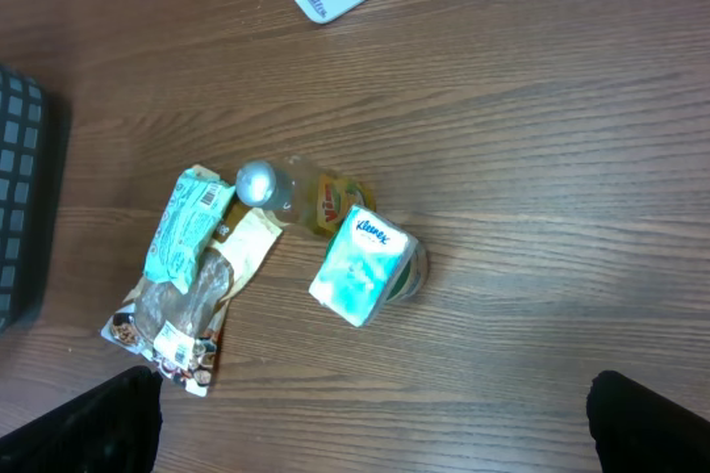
Operator: How far left/right must the TCP travel to sit in line with the snack packet at 203,195? [inches] No need to be exact. Tell me briefly.
Robot: Best guess: 8 inches left.
Operator: How much further along its pointing direction must the tool tip go to reach the level of the snack packet at 203,195? [inches] No need to be exact. Tell me briefly.
Robot: About 14 inches.
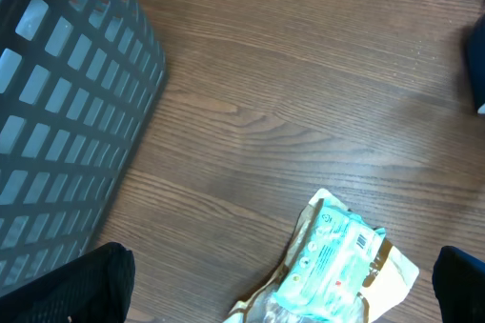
Operator: How far left/right must the TCP travel to sit in line with the snack bag at 343,276? [inches] No need to be exact. Tell me briefly.
Robot: Best guess: 3 inches right.
Operator: How much further along its pointing direction must the tool tip go to reach the level of the grey slatted basket at 70,76? [inches] No need to be exact. Tell me briefly.
Robot: About 6 inches.
